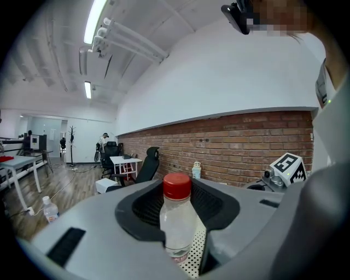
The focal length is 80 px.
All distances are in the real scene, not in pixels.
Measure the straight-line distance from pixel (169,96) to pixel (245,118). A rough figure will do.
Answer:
Approximately 1.0 m.
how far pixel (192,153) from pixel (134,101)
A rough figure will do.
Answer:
approx 2.1 m
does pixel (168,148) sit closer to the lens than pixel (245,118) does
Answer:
No.
